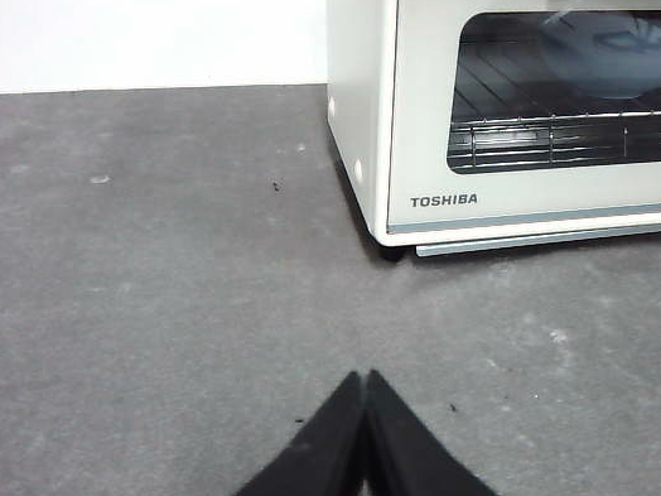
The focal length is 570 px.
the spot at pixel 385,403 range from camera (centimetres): 10.2
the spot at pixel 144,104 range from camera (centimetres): 64.7
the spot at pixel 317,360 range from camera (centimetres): 30.5
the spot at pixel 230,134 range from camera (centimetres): 57.4
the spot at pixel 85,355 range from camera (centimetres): 31.3
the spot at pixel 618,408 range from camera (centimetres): 27.4
